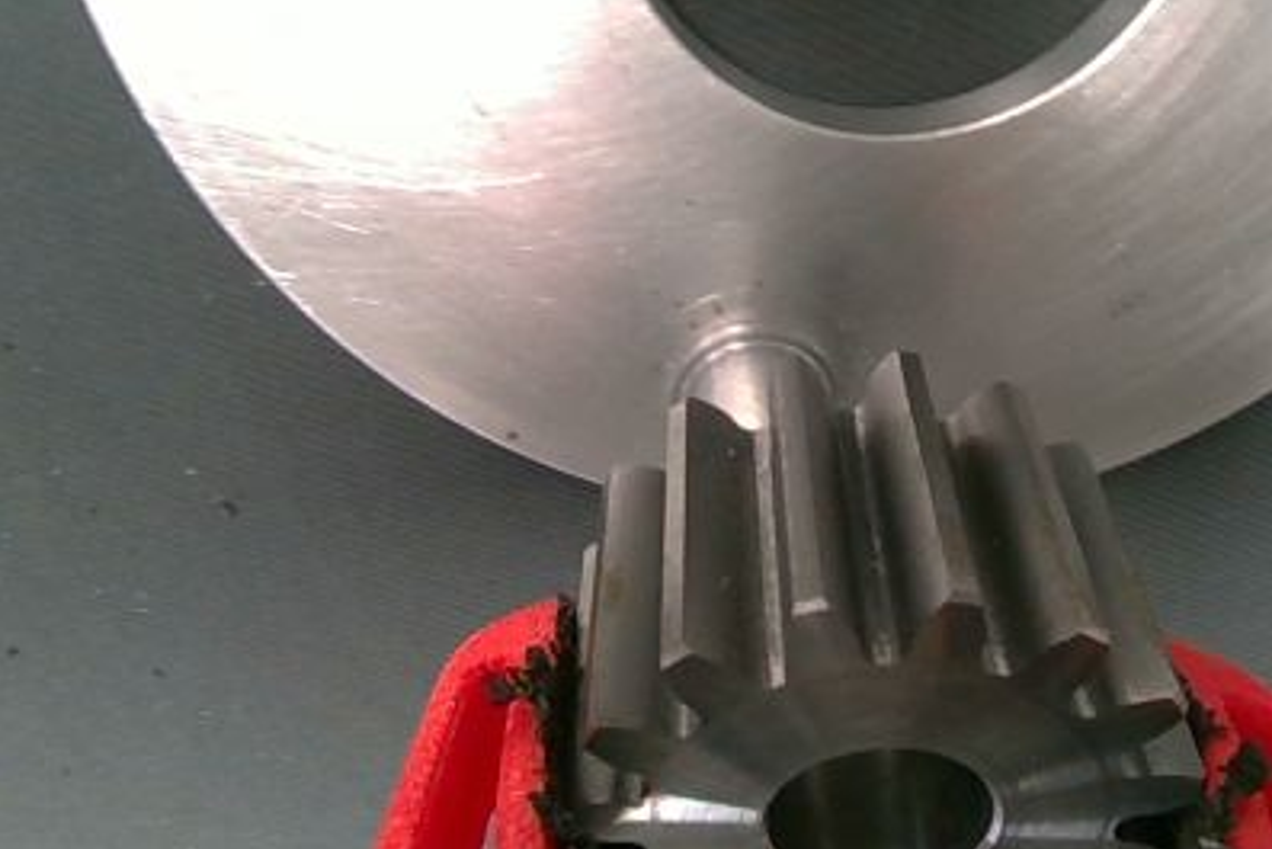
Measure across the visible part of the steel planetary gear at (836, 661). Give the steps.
Physical size ≈ 3.8 cm
Opposite edges: (581, 631), (1186, 703)
Apparent size = √((1186 − 581)² + (703 − 631)²) = 609 px
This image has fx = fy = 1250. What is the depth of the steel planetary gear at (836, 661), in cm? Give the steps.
Depth = focal length × physical size / apparent size = 1250 × 3.8 / 609 = 7.8 cm
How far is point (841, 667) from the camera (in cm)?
7.3
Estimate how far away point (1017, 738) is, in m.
0.077
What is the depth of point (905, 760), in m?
0.085
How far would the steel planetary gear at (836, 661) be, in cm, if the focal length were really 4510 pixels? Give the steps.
Depth = focal length × physical size / apparent size = 4510 × 3.8 / 609 = 28.1 cm
